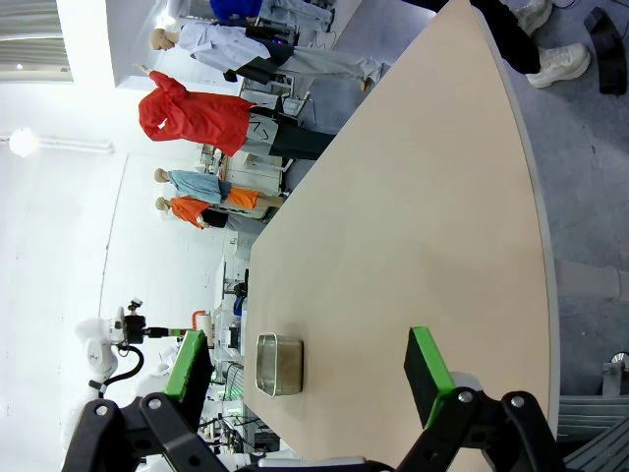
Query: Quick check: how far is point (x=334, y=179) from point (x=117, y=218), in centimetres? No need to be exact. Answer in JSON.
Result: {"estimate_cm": 490}
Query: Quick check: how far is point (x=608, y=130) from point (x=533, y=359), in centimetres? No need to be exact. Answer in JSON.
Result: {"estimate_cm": 107}
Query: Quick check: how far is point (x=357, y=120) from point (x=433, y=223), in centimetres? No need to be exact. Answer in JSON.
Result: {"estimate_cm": 28}
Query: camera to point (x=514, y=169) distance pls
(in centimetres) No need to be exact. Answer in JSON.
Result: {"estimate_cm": 25}
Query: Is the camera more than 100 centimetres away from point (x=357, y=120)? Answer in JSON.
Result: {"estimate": false}
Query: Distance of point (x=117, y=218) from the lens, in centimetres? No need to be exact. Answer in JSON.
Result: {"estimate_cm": 458}
